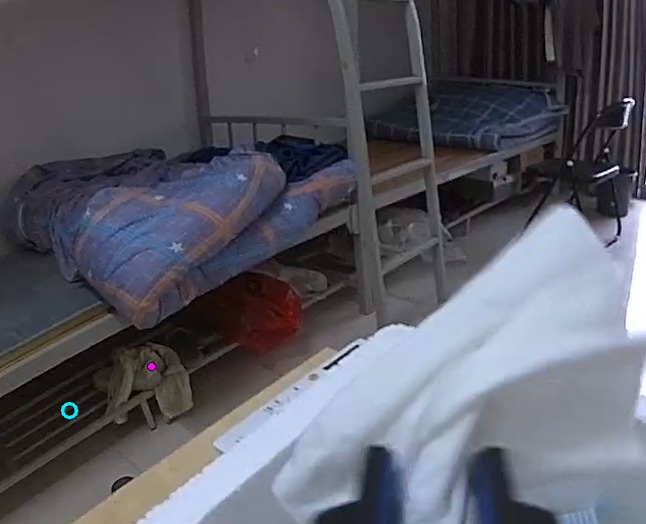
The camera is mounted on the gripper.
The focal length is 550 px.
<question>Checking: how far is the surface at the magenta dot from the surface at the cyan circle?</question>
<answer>About 0.32 m</answer>
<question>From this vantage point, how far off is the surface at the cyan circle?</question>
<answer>About 1.56 m</answer>
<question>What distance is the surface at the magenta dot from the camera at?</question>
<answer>About 1.61 m</answer>
